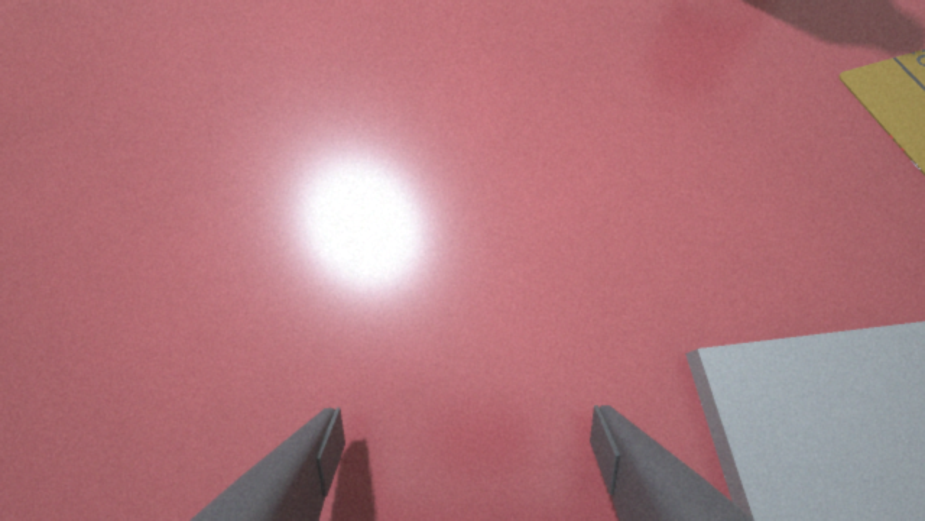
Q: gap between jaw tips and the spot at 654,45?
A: 0.188 m
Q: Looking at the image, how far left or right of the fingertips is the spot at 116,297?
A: left by 0.133 m
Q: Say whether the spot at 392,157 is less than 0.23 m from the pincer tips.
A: yes
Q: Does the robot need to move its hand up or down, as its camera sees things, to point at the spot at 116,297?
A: up
